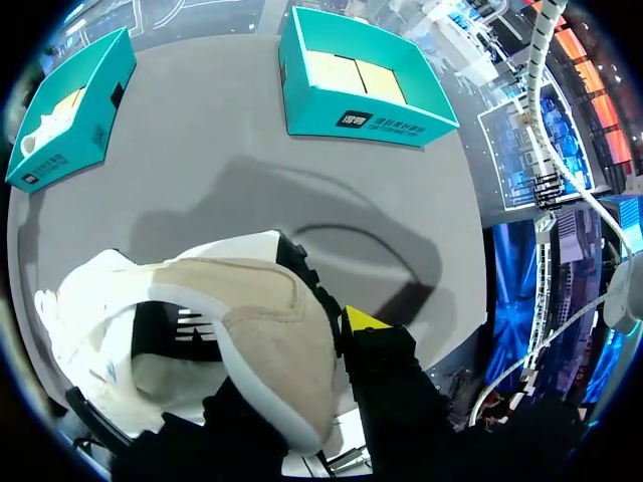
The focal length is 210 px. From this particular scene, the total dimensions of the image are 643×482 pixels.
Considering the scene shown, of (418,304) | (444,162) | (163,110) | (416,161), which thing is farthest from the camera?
(444,162)

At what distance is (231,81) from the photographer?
0.339 meters

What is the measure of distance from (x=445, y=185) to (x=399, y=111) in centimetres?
30.6

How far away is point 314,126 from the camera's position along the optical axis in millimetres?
355

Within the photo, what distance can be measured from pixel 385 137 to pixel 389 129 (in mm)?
38

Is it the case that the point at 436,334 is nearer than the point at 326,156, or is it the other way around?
the point at 326,156

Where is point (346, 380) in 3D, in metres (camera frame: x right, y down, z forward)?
(0.042, 0.308, 0.360)

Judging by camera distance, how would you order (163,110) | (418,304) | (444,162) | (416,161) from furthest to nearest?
(444,162), (416,161), (418,304), (163,110)

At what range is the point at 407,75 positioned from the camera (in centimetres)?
47.1

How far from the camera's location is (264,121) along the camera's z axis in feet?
1.184

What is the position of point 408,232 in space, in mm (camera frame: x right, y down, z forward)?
(185, 3, 456)

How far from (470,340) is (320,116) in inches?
95.12

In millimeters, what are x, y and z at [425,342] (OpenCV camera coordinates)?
(255, 287, 448)

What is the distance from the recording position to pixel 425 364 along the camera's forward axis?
17.48 inches

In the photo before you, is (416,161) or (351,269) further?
(416,161)

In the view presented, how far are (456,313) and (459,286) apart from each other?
8.2 cm

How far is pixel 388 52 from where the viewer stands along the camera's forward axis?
434mm

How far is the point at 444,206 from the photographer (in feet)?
1.708

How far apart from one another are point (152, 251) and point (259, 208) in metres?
0.206

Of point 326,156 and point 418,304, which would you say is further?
point 418,304

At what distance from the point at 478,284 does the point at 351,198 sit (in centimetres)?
54.8

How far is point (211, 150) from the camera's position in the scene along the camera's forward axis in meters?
0.319

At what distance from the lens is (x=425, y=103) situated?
1.478 feet
